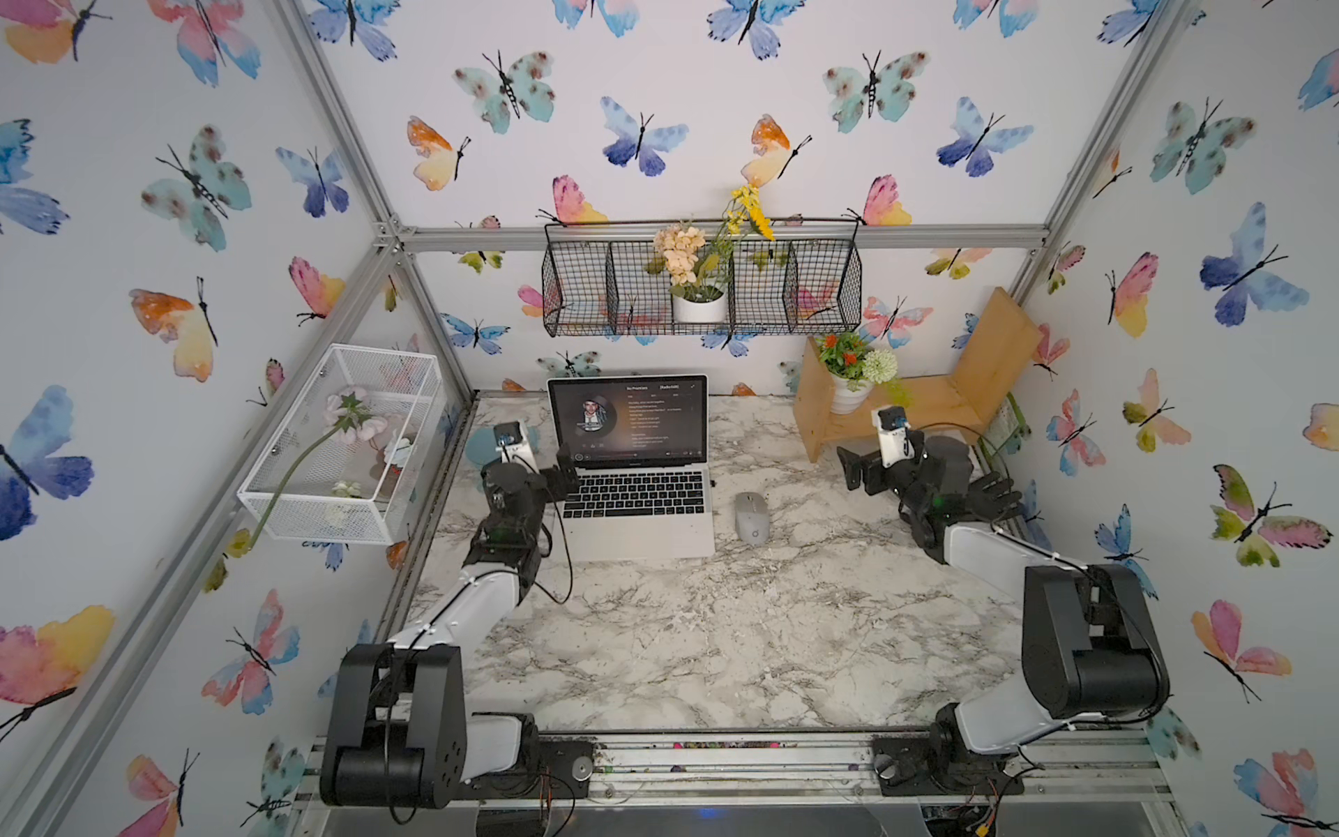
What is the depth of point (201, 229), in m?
0.626
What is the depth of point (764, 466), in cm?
110.2
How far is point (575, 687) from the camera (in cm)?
82.8
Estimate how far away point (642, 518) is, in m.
1.011
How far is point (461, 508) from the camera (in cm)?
104.2
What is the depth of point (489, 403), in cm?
122.3
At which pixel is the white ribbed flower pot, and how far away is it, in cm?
(845, 397), 105.0 cm
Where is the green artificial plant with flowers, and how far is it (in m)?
(845, 356), 0.974 m
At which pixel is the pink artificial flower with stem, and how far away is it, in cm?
(347, 413), 72.9 cm
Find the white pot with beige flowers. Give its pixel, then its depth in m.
(697, 288), 0.907 m
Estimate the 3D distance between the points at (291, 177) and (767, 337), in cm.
81.9
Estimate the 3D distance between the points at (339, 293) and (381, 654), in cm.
64.6
